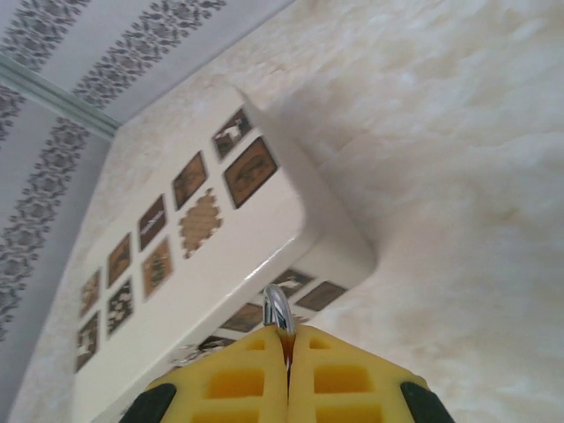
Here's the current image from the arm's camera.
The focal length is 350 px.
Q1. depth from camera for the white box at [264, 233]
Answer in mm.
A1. 190

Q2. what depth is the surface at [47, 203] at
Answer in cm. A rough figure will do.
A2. 72

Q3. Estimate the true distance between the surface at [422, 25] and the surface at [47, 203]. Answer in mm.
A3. 756

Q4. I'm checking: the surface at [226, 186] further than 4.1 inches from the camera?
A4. yes

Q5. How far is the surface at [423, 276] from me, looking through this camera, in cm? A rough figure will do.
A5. 21

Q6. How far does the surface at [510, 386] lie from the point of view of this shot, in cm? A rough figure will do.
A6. 16

